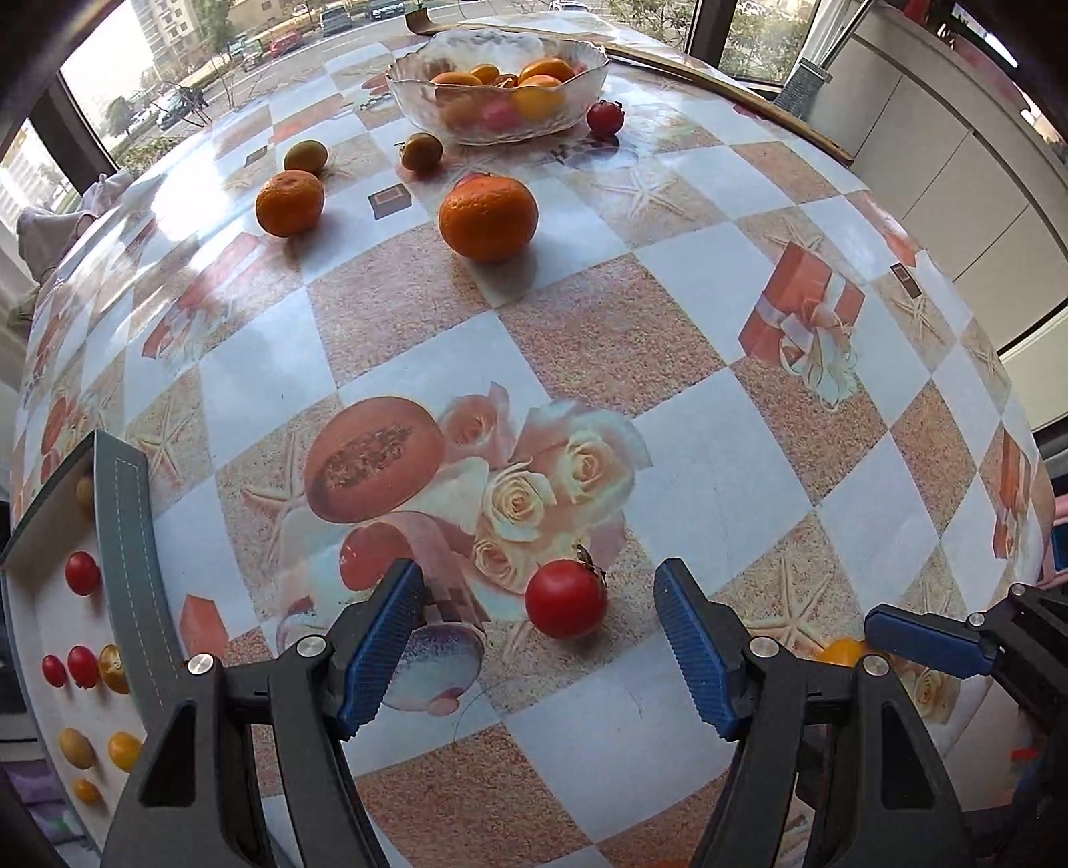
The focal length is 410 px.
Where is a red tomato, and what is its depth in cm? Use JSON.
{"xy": [565, 598], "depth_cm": 10.2}
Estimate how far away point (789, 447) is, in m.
0.134
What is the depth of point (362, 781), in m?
0.100
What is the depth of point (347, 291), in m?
0.152
